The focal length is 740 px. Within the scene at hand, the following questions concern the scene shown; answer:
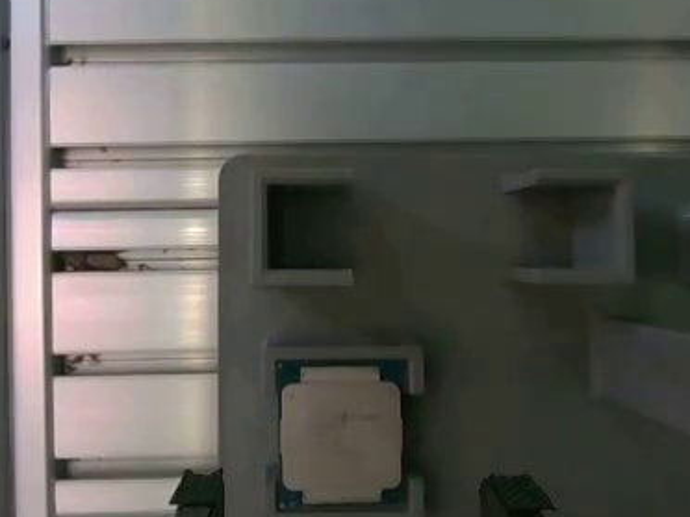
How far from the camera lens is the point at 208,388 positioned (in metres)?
0.28

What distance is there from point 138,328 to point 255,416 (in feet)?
0.18

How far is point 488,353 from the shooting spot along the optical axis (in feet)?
0.92

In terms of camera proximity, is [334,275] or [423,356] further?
[423,356]

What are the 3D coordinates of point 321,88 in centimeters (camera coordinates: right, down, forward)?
(-0.9, -6.6, 28.0)

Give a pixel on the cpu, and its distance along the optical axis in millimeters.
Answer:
(340, 436), 263 millimeters

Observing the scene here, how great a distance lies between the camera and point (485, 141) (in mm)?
285

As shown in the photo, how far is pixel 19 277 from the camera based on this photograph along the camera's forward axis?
0.897 feet

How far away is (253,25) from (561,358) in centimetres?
17.3

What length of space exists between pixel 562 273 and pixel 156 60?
168 millimetres

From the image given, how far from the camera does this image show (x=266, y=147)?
27.9 centimetres

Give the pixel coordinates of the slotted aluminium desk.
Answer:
(460,6)

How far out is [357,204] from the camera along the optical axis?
27.6 cm

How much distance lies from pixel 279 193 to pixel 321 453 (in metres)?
0.09

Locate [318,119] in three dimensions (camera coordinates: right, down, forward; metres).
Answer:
(-0.011, -0.054, 0.280)

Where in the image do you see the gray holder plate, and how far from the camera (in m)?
(498,377), 0.282 m

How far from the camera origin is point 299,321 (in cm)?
27.5

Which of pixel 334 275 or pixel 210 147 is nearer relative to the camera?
pixel 334 275

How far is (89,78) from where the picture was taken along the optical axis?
27.3cm

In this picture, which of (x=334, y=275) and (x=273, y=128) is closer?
(x=334, y=275)
